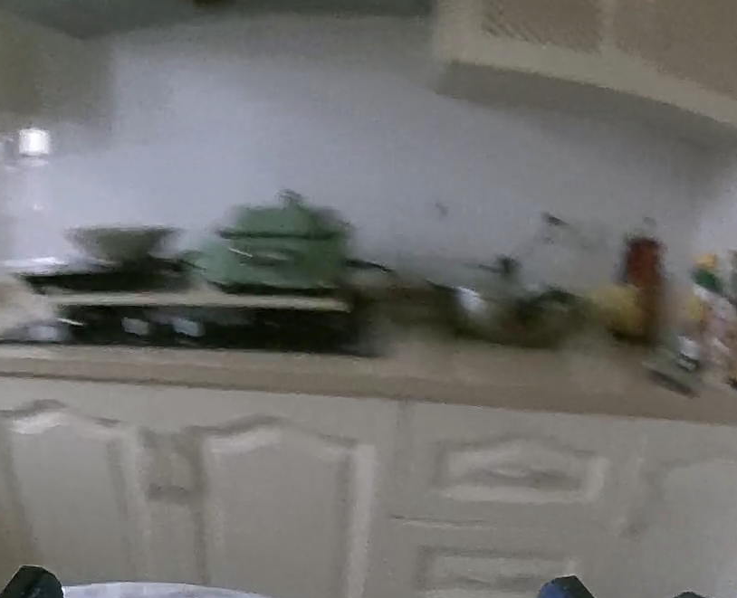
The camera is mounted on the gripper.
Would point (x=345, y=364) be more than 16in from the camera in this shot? Yes.
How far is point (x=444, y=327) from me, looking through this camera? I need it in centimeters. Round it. About 120cm.
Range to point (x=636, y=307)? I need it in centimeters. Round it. About 127cm.
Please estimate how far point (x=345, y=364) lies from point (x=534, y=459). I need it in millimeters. About 361mm.
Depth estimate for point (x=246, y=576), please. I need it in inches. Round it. About 39in.
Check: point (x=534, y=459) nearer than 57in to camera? Yes.
